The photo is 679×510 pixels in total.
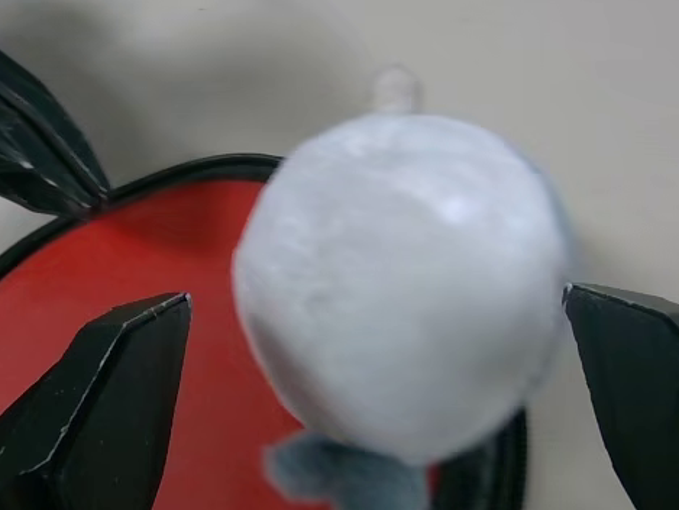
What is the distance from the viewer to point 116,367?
0.232 ft

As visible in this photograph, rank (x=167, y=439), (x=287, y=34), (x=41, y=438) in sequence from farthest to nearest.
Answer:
(x=287, y=34)
(x=167, y=439)
(x=41, y=438)

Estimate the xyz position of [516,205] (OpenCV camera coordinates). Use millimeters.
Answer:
(34, -10, 113)

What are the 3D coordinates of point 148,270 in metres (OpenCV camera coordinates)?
(-0.061, 0.005, 0.180)

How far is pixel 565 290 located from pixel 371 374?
0.133 feet

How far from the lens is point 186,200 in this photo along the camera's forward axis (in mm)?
194

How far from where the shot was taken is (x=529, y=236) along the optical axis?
11.1 centimetres

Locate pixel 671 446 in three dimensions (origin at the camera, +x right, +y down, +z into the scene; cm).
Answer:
(4.3, 2.5, 7.6)

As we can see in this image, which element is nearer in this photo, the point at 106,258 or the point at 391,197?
the point at 391,197

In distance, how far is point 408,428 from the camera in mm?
110

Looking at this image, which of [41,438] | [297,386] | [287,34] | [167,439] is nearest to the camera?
[41,438]

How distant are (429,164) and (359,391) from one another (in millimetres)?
47

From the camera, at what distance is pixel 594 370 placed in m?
0.095

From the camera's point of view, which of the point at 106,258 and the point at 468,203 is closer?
the point at 468,203

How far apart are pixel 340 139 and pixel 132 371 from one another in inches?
2.65

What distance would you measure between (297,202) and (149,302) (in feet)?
0.127

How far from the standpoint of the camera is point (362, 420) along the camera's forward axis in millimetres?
111

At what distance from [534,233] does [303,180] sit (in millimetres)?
47

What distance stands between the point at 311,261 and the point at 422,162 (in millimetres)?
30

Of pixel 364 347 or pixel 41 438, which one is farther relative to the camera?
pixel 364 347

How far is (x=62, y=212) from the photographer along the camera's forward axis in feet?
0.512

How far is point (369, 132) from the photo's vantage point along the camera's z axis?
0.124m

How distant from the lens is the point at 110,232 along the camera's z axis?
188 millimetres
